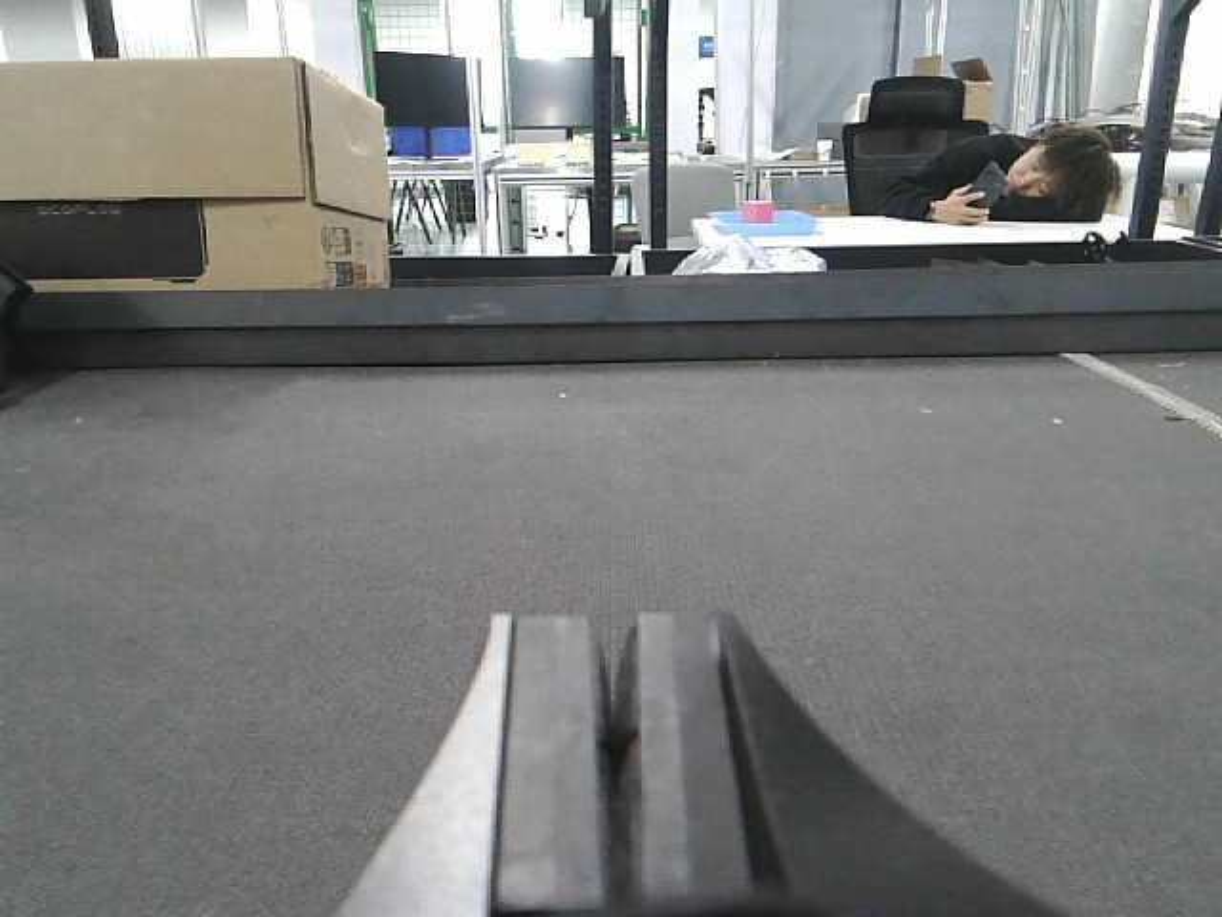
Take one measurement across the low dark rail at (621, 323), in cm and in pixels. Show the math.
Actual size ≈ 7.8 cm
Opposite edges: (621, 280), (622, 362)
Size in the image = √((622 - 621)² + (362 - 280)²) = 82 px
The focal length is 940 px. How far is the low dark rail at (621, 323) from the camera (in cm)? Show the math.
Depth = focal length × actual size / size in the image = 940 × 7.8 / 82 = 89.4 cm
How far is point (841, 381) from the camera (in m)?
0.823
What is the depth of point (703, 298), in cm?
88.1
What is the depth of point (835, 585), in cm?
47.7
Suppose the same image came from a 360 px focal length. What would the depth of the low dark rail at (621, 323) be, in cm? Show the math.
Depth = focal length × actual size / size in the image = 360 × 7.8 / 82 = 34.2 cm
